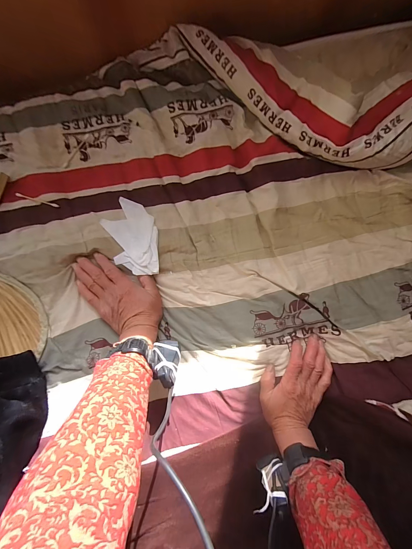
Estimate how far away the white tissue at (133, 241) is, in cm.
44.2
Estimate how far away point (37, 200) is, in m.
0.43
